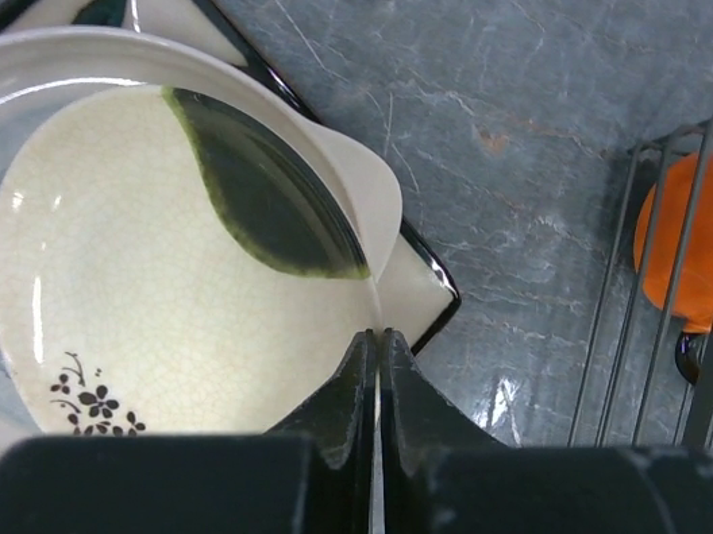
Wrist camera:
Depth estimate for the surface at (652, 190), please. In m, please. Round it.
0.26 m from the camera.
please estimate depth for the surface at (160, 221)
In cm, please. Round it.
Approximately 18 cm.
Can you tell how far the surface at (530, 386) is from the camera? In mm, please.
Roughly 297 mm from the viewpoint.
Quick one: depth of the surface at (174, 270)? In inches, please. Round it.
Its depth is about 7 in.
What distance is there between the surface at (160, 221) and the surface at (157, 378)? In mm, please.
About 55 mm.
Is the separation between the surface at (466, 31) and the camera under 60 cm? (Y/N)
Y.
